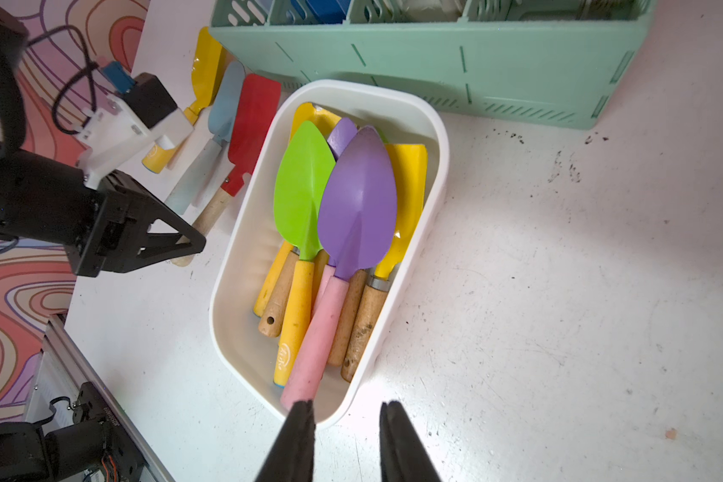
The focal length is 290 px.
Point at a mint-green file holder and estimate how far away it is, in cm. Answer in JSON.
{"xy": [444, 58], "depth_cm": 19.1}
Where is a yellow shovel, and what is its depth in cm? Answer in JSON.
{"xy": [207, 66], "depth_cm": 38.7}
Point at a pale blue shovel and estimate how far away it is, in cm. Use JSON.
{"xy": [222, 115], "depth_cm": 38.1}
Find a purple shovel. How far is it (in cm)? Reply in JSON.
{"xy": [358, 199], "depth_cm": 22.9}
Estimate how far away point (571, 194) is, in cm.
20.5
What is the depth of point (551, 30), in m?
0.145
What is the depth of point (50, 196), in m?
0.214
